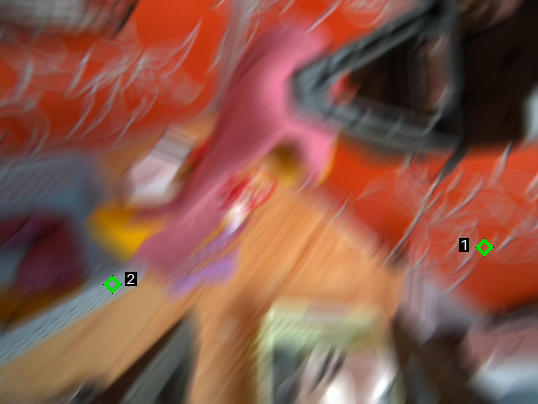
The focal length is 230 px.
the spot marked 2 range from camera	32 centimeters
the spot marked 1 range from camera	53 centimeters
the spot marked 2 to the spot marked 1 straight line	78 centimeters
